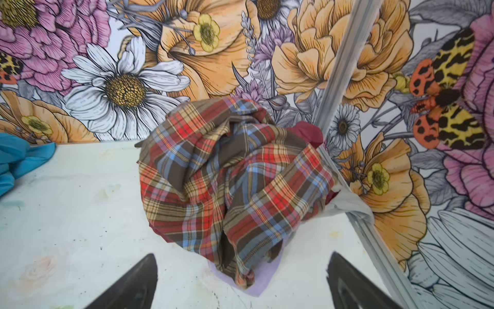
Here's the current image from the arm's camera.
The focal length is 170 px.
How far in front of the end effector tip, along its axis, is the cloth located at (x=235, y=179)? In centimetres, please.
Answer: 15.0 centimetres
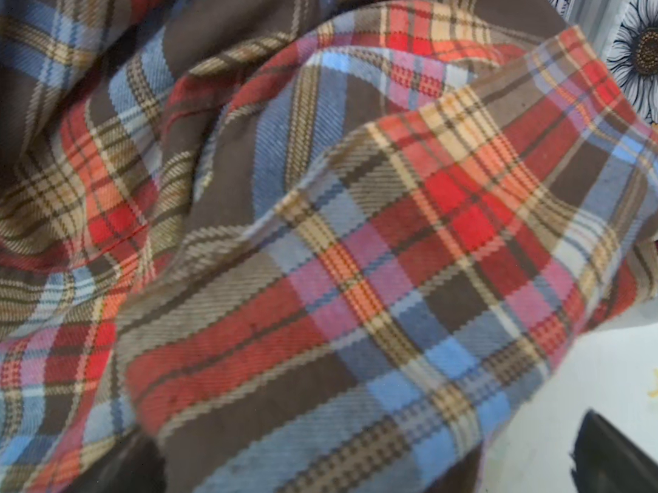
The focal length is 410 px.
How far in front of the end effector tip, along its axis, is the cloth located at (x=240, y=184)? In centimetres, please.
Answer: 2.4 centimetres
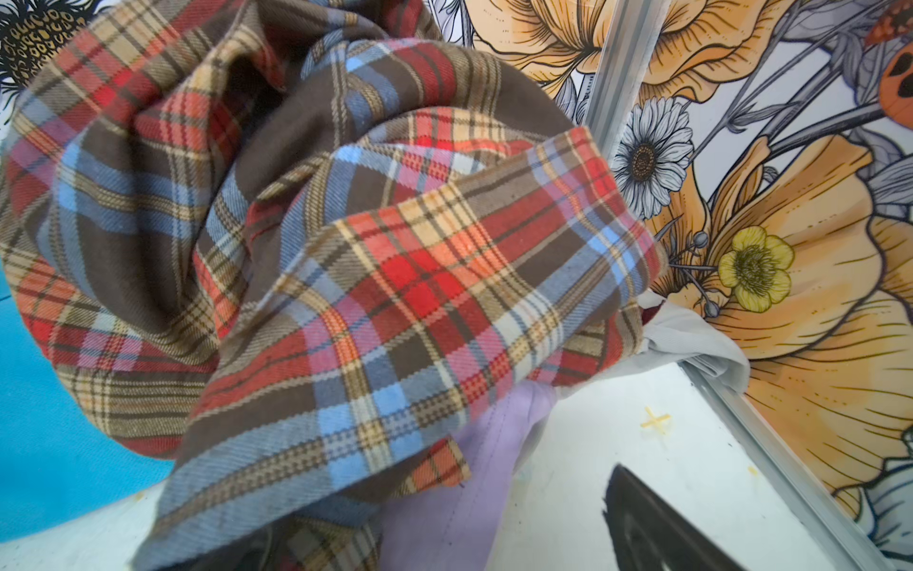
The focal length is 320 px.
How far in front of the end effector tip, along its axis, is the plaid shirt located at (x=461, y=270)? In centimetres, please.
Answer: 2.2 centimetres
